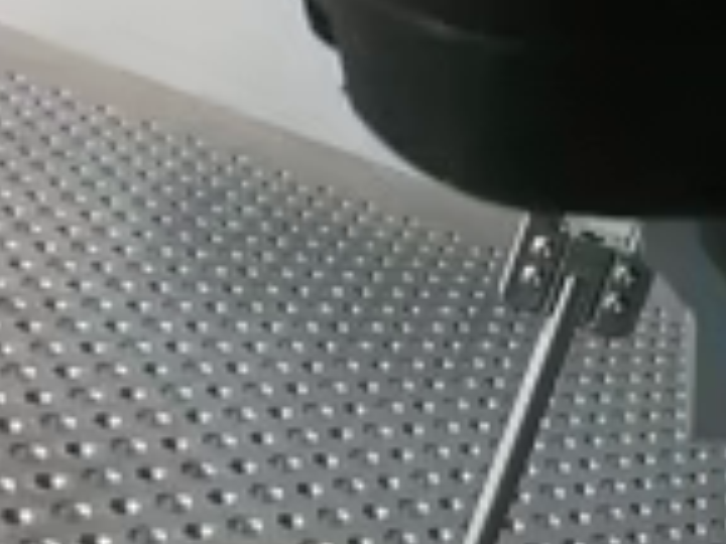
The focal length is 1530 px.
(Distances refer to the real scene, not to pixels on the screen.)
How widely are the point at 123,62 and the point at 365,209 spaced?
1.949 ft

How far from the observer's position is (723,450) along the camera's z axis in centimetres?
56.1

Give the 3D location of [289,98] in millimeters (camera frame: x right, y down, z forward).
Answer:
(-54, -134, 1225)

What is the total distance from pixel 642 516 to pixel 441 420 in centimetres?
7.6

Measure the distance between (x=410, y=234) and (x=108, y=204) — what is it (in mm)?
135

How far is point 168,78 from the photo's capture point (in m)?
1.240

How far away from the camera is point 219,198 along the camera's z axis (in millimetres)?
652

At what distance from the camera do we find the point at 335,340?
55.5 cm

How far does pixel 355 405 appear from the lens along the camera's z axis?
0.512 m

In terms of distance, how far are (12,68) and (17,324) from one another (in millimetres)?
256

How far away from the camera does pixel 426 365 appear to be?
55.8cm

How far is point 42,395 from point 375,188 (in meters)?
0.287

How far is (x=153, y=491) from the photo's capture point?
0.429 meters

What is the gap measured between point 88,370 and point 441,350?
0.466 feet

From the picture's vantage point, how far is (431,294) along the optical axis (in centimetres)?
62.3

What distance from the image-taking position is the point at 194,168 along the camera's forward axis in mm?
677

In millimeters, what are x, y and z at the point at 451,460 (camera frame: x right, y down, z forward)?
(28, 61, 493)

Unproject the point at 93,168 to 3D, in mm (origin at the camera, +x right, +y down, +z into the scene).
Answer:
(-105, -40, 643)
